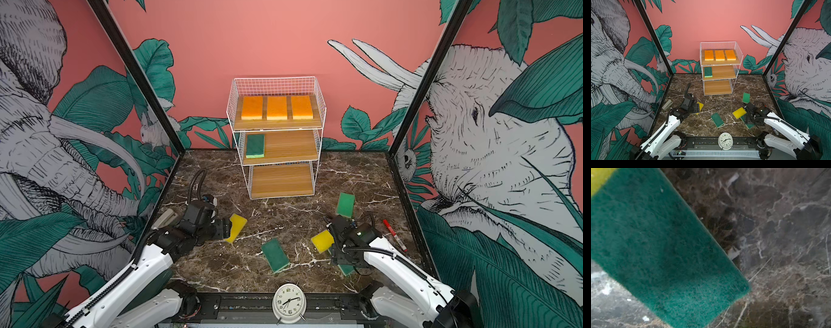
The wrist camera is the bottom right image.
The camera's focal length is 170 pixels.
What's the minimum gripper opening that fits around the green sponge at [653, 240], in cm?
6.9 centimetres.
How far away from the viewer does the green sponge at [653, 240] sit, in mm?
115 millimetres.
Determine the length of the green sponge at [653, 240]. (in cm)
11.4 centimetres.
